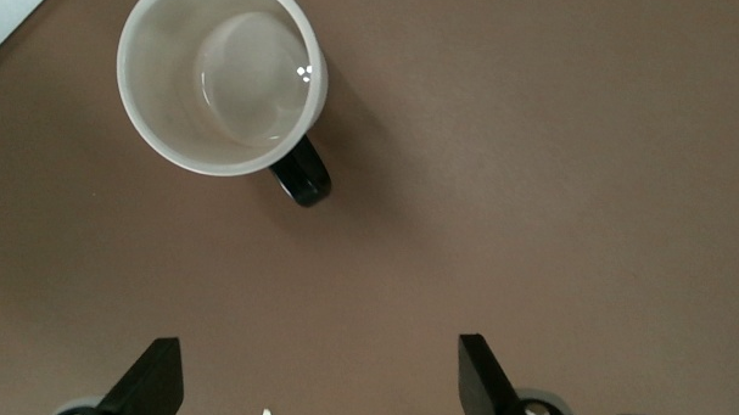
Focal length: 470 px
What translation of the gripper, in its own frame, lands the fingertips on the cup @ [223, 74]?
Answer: 7.1 cm to the left, 10.5 cm up, 15.5 cm forward
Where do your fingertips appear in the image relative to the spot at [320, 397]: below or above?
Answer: above
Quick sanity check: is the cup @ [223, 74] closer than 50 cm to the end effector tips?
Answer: yes
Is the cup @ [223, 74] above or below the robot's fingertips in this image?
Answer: above
